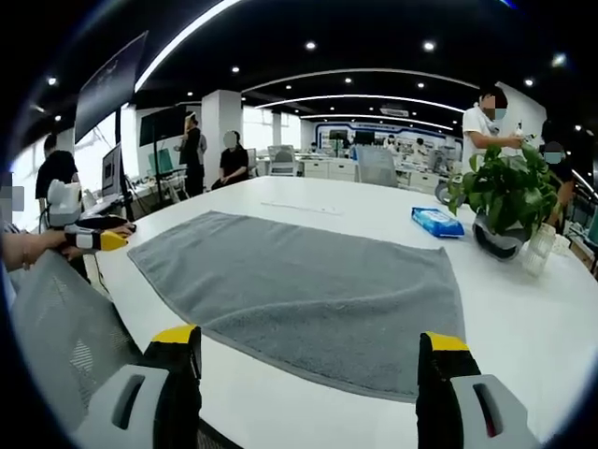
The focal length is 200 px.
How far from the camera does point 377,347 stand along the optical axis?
18.3 cm

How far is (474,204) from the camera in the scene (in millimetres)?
372

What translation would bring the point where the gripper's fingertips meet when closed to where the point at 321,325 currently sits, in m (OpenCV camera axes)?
(0.007, 0.047, 0.091)

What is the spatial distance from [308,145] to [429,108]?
13.113 ft

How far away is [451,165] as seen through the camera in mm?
2507

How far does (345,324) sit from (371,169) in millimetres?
1620

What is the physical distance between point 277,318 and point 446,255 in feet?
1.210

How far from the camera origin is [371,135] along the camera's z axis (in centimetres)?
489.3

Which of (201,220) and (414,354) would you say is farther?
(201,220)

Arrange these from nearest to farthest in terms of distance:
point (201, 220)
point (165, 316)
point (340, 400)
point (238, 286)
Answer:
point (340, 400) → point (165, 316) → point (238, 286) → point (201, 220)

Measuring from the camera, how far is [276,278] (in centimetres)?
30.2

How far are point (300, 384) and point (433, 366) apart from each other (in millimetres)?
134

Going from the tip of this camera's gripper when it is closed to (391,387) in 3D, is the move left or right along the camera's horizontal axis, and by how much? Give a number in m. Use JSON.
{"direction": "right", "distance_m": 0.071}

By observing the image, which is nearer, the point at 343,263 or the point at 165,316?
the point at 165,316

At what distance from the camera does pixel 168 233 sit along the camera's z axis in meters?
0.461

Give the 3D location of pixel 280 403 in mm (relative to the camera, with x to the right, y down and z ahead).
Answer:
(-23, 146, 129)

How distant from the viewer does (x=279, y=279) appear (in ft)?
0.984

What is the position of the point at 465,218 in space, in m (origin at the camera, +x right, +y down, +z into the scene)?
(0.641, -0.081, 0.601)

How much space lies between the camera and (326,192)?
2.816 feet

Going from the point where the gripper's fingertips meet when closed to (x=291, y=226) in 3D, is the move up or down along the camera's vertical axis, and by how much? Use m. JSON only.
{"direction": "up", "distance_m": 0.084}

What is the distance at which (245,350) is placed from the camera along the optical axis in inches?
7.13

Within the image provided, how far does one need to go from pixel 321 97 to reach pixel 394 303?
5751 millimetres

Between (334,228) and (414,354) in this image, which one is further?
(334,228)

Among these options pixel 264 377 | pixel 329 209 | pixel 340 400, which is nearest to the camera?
pixel 340 400

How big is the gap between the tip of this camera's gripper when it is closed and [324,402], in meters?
0.091

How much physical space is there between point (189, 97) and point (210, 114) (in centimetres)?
83.4

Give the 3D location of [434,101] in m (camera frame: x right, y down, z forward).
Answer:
(3.232, -3.447, 3.259)
